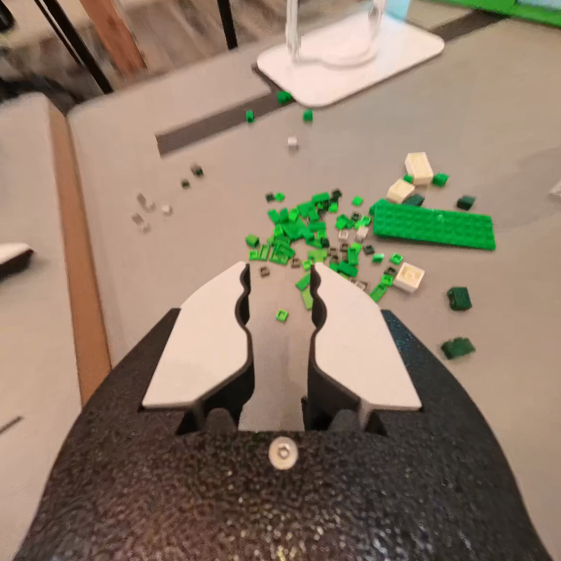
Hey, which is nearer the camera, the spot at 453,79 or the spot at 22,0?
=> spot at 453,79
Next, the distance between the spot at 146,154 and the spot at 173,55. In millimetres, please. Number only.
=> 2363
Less than 100 mm from the camera: is that where the spot at 320,358 is? Yes or no?
=> yes
Tell me the distance between the camera and the spot at 173,55. In millimetres, please. Number only.
=> 1915
Work out how far the spot at 320,358 is from the spot at 550,332. In millimetres, please. Number only.
=> 198
Please tell me the depth of the spot at 550,332 as seen from the camera. In millimetres, please. Number only.
=> 168
